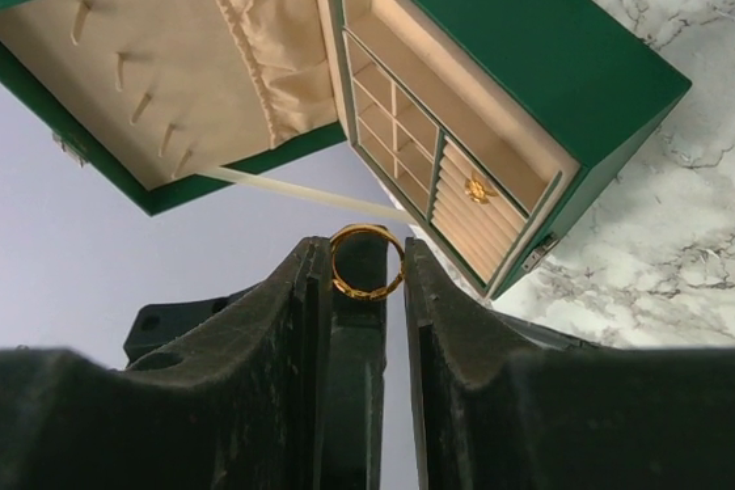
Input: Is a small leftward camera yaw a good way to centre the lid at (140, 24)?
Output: Yes
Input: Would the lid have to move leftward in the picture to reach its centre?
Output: No
